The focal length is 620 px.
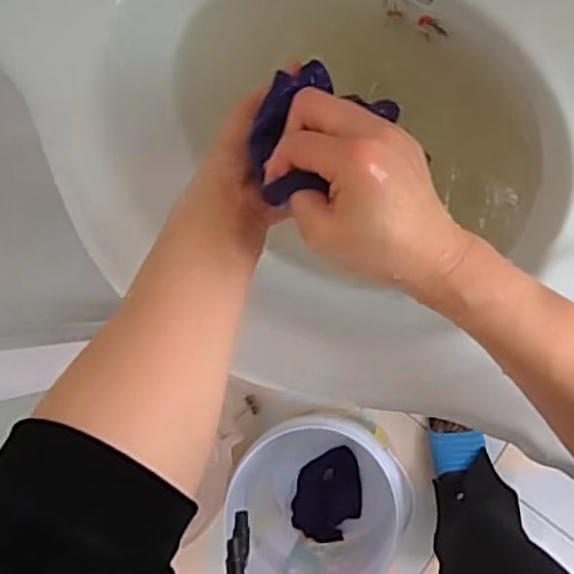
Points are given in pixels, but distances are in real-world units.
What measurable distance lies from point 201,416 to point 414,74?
0.311m

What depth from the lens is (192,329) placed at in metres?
0.329

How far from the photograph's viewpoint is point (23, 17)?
490 millimetres

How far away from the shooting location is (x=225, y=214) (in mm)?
364

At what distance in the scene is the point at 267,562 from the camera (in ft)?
3.488

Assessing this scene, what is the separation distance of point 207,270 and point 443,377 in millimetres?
180

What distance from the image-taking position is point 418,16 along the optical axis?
479 millimetres

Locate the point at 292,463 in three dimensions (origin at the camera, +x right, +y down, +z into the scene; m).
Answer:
(0.019, 0.308, 1.200)

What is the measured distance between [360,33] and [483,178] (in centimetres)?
16.8

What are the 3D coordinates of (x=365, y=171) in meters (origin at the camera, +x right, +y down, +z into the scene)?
(0.037, -0.054, 0.282)

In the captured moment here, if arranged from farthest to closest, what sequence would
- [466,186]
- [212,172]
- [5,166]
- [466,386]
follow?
1. [5,166]
2. [466,186]
3. [466,386]
4. [212,172]

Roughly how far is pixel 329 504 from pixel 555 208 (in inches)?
34.29

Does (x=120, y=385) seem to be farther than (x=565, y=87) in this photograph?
No

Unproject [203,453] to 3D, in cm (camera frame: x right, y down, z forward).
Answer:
(-3.7, 7.7, 33.1)

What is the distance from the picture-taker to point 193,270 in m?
0.341

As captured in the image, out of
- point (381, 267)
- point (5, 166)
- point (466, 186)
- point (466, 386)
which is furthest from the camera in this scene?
point (5, 166)

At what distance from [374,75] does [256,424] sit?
82.2cm

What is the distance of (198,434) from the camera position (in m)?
0.330

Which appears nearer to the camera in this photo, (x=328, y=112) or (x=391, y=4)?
(x=328, y=112)

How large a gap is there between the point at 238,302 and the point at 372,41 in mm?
274

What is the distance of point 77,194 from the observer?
0.480 meters

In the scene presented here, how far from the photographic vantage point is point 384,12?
0.492m

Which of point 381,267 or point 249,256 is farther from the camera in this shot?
point 249,256
